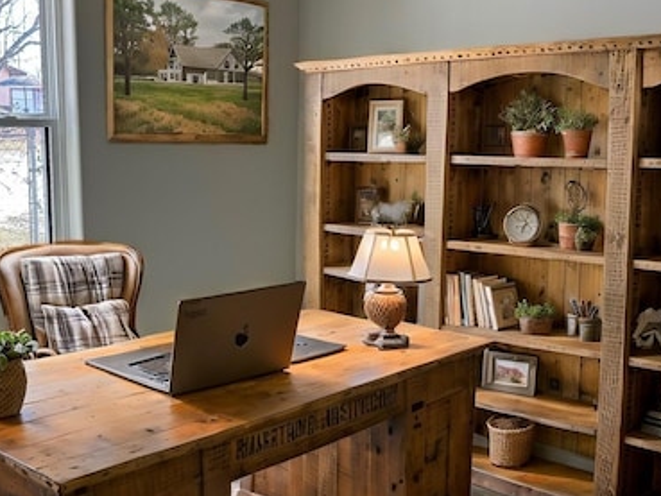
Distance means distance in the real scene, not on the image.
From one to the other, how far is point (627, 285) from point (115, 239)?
226cm

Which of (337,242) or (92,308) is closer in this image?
(92,308)

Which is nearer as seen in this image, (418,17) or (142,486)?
(142,486)

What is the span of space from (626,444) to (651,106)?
1.31 m

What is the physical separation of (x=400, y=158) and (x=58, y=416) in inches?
89.5

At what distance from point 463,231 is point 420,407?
134 centimetres

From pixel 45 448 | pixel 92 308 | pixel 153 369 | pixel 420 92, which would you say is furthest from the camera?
pixel 420 92

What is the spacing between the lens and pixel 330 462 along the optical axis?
3.10m

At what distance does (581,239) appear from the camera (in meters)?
3.62

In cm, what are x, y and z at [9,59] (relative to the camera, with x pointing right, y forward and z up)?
(-136, 372, 79)

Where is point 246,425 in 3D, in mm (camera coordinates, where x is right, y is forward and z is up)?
(-211, 2178, -444)

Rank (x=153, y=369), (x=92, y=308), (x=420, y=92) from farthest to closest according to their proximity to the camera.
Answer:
(x=420, y=92), (x=92, y=308), (x=153, y=369)

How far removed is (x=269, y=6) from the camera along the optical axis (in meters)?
4.64

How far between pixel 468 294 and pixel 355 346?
1.12 m

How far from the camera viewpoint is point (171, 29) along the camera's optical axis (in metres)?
4.18

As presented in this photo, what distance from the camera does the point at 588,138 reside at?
11.9ft

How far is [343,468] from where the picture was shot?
3059 mm

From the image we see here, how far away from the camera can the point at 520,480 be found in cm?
374

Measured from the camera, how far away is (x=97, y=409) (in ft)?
7.38

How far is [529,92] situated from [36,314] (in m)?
2.29

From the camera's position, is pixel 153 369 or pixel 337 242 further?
pixel 337 242

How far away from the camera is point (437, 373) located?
9.62 ft

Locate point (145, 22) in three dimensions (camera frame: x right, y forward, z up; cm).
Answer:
(-85, 407, 104)
